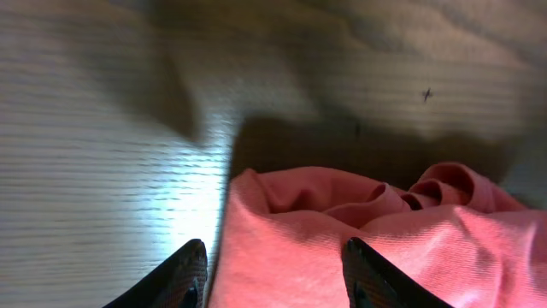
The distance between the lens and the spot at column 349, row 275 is 3.5 in.
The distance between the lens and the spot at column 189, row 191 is 5.1 in.
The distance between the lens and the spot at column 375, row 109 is 5.2 in.
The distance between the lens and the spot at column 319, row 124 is 5.1 in.
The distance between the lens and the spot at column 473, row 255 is 4.3 in.
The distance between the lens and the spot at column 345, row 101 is 5.0 in.
